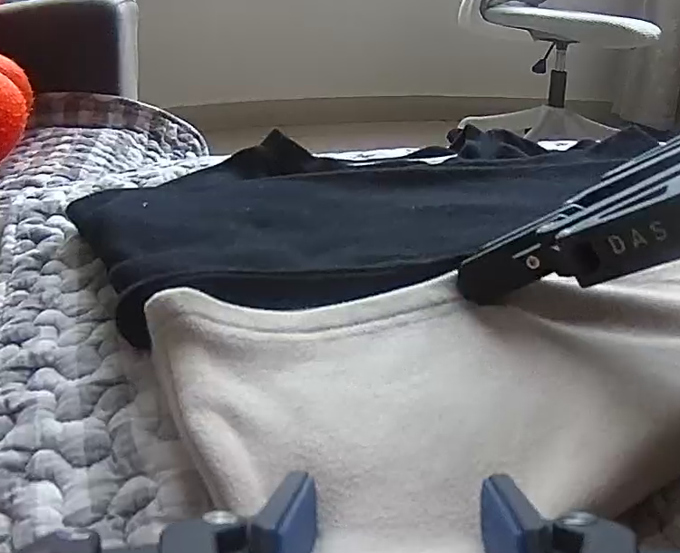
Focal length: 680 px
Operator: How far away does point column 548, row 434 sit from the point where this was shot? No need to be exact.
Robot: 0.2m.
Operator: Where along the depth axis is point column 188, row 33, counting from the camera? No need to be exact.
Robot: 2.1m.
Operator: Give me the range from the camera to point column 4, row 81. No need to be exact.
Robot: 0.5m.
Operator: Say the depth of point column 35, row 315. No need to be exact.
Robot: 0.3m.
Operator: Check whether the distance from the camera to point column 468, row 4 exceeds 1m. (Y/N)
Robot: Y.
